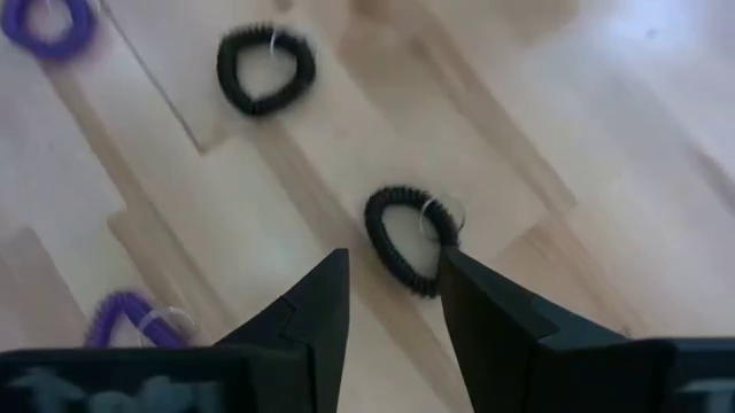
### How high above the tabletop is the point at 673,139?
0 millimetres

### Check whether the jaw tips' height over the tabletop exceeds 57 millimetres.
yes

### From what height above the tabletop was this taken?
186 millimetres

